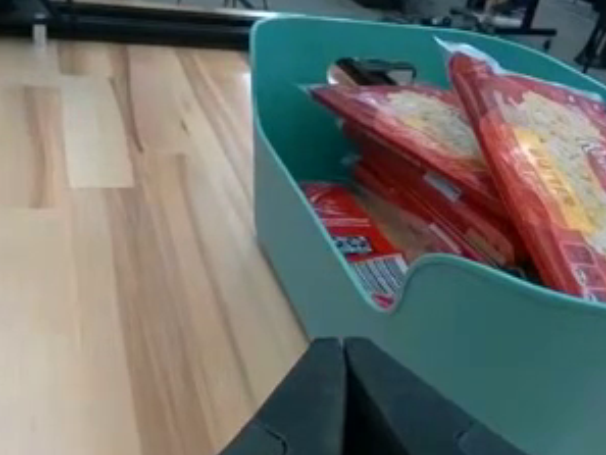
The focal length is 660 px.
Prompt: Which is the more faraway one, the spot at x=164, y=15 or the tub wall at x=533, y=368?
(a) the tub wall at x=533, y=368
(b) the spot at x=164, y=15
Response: (b)

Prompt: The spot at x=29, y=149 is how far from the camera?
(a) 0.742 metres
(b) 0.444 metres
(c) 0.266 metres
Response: (b)

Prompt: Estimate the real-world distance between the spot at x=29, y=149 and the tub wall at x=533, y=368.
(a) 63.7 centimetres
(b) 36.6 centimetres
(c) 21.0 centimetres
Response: (b)

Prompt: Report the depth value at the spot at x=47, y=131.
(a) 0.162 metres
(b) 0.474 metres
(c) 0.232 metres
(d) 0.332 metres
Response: (b)

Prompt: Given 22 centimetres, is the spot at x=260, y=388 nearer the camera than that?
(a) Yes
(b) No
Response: (b)

